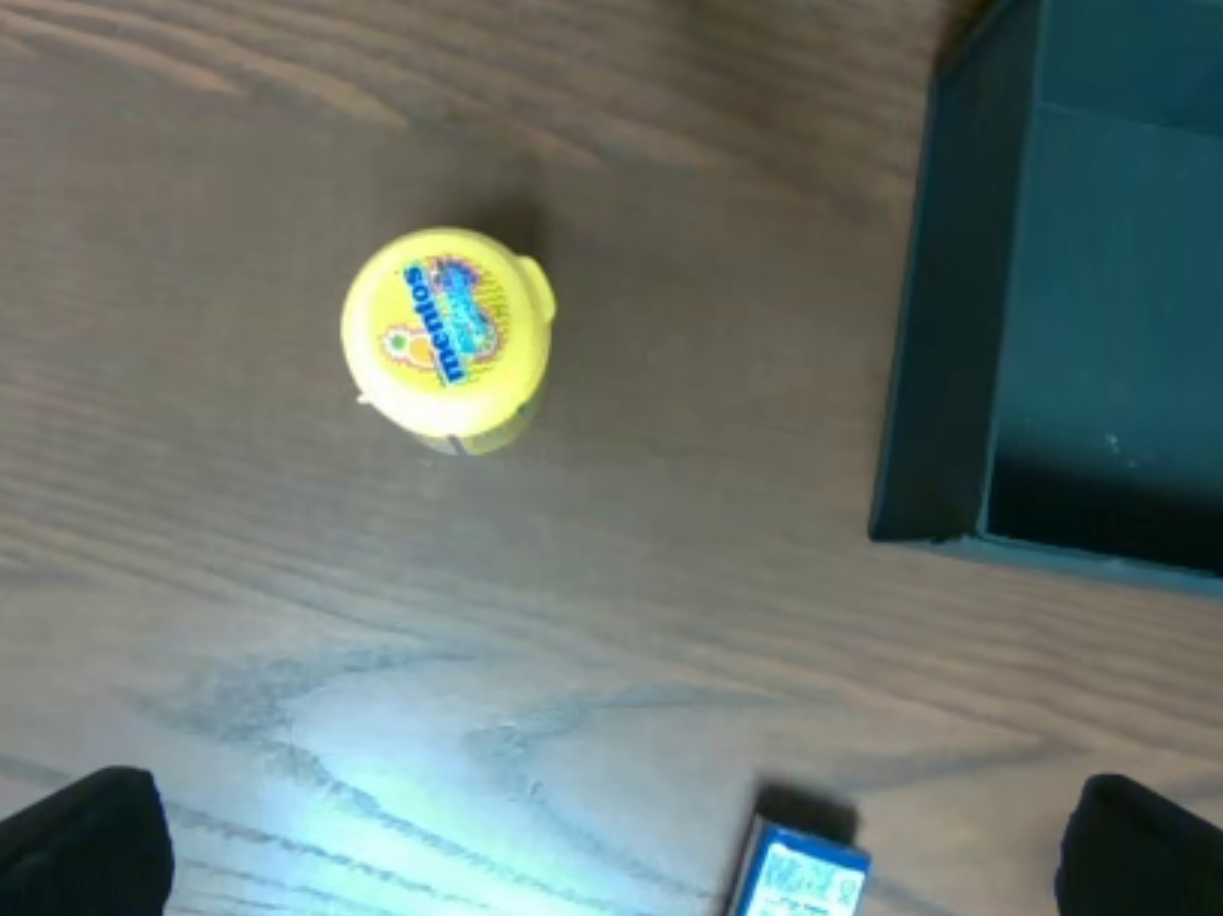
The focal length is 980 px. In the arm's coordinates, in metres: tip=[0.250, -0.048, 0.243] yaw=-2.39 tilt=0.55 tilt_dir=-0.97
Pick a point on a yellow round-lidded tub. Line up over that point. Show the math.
Yellow round-lidded tub: at (450, 299)
Where the gripper would land: (532, 638)
Offset right in the picture ~ -0.026 m
Offset up in the picture ~ 0.095 m
Picture right, in the arm's axes = (cos(yaw), sin(yaw)) = (cos(-2.39), sin(-2.39)) = (-0.731, -0.683)
Picture up, in the arm's axes = (-sin(yaw), cos(yaw)) = (0.683, -0.731)
Move = offset right * picture right + offset up * picture up = -0.026 * (-0.731, -0.683) + 0.095 * (0.683, -0.731) = (0.084, -0.052) m
New position = tip + move = (0.250, -0.048) + (0.084, -0.052) = (0.334, -0.100) m
Length of the move = sqrt(0.084**2 + (-0.052)**2) = 0.099 m
Lined up already (within 0.02 m)? 0.099 >= 0.02, so no
